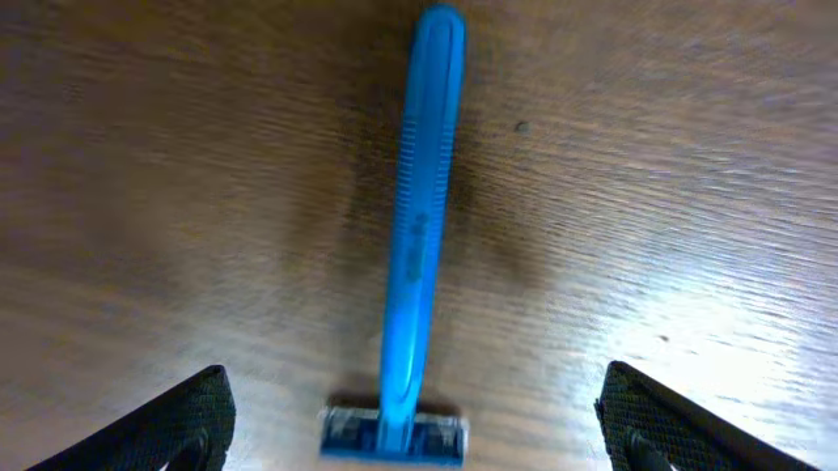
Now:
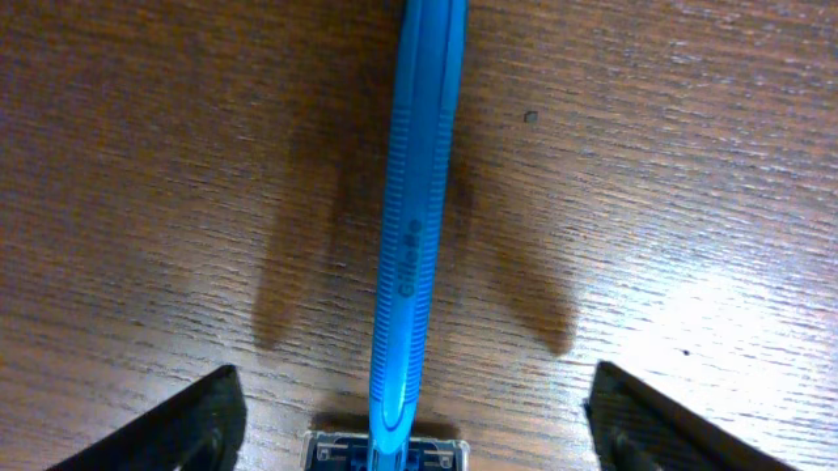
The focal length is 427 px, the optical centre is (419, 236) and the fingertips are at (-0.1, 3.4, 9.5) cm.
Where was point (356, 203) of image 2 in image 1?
[371, 201]
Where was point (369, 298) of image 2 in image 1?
[381, 287]
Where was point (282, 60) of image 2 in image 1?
[307, 79]
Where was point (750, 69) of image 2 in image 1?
[706, 87]
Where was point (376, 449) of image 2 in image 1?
[385, 422]
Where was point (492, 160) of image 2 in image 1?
[488, 164]
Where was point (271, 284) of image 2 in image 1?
[290, 273]
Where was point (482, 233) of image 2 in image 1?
[480, 228]
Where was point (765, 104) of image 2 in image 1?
[720, 117]
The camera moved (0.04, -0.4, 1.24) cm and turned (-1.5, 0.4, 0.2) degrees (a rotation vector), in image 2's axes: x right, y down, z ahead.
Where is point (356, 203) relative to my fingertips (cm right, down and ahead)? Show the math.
Match in image 1: (371, 201)
Lens distortion: small
Without the rotation = (371, 201) rotated by (1.5, -0.4, -0.2) degrees = (368, 190)
Disparity in y = 190 - 203 = -13 px
Pixels from centre = 190 - 236 = -46 px
Depth = (focal length * move down - pixels from centre * move ahead) / disparity = (427 * (-0.4) - (-46) * 1.24) / (-13) = (-170.8 - (-57.04)) / (-13) = -113.76 / (-13) = 8.8 cm
Right of the camera = (x - centre x) * depth / focal length = (356 - 419) * 8.8 / 427 = -1.3 cm
Down from the camera = (y - centre y) * depth / focal length = (203 - 236) * 8.8 / 427 = -0.7 cm
Offset = (right, down, depth) - fingertips = (-1.3, -0.7, 8.8) - (-0.1, 3.4, 9.5) = (-1.2, -4.1, -0.7) cm
If I closed now, would that point be between the fingertips? no
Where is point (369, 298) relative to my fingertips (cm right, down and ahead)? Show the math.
Match in image 1: (381, 287)
Lens distortion: small
Without the rotation = (381, 287) rotated by (1.5, -0.4, -0.2) degrees = (378, 276)
Disparity in y = 276 - 298 = -22 px
Pixels from centre = 276 - 236 = 40 px
Depth = (focal length * move down - pixels from centre * move ahead) / disparity = (427 * (-0.4) - 40 * 1.24) / (-22) = (-170.8 - 49.6) / (-22) = -220.4 / (-22) = 10.0 cm
Right of the camera = (x - centre x) * depth / focal length = (369 - 419) * 10.0 / 427 = -1.2 cm
Down from the camera = (y - centre y) * depth / focal length = (298 - 236) * 10.0 / 427 = 1.5 cm
Offset = (right, down, depth) - fingertips = (-1.2, 1.5, 10.0) - (-0.1, 3.4, 9.5) = (-1.1, -1.9, 0.5) cm
If I closed now, would that point be between the fingertips? maybe
